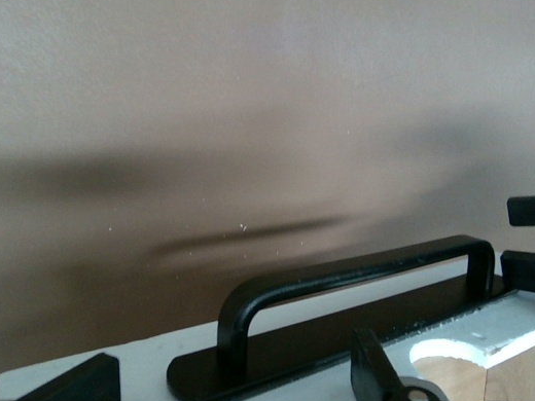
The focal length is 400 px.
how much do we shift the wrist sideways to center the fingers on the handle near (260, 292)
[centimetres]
1.1 centimetres to the right.
